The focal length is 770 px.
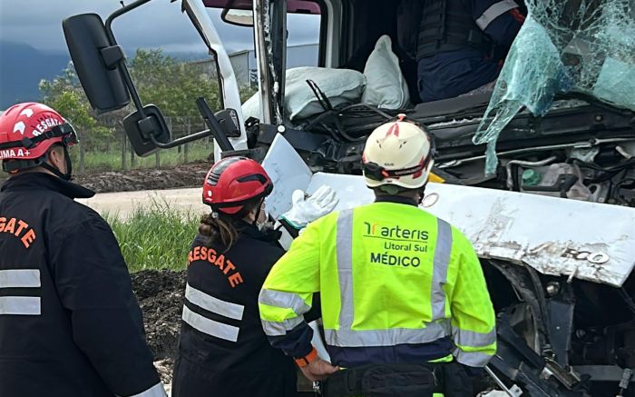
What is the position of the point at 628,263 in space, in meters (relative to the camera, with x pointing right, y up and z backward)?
(1.05, -0.22, -2.62)

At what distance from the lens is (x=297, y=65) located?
449cm

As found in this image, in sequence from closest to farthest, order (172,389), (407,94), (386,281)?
(386,281) → (172,389) → (407,94)

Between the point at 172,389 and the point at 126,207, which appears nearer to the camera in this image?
the point at 172,389

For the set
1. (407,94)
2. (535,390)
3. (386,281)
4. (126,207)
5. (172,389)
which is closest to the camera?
(386,281)

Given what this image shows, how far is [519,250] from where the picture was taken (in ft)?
9.37

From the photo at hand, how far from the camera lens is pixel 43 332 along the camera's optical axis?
262 cm

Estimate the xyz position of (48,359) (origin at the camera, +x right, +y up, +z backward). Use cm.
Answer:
(-91, -55, -263)

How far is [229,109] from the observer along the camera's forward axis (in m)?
3.88

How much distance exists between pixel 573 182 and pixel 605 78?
409 mm

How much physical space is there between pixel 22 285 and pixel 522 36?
2077 millimetres

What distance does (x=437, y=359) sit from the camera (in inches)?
95.0

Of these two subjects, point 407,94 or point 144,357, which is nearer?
point 144,357

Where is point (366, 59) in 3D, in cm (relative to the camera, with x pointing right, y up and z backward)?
(31, 89, -494)

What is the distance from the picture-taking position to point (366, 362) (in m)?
2.39

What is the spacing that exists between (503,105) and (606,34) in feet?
1.54

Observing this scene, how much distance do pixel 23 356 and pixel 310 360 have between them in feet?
3.22

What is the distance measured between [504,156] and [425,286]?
43.4 inches

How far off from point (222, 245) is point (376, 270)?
34.9 inches

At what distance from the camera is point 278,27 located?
3.80m

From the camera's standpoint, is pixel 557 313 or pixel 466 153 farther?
pixel 466 153

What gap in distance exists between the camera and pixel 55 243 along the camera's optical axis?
261 centimetres

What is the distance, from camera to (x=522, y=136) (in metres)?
3.18
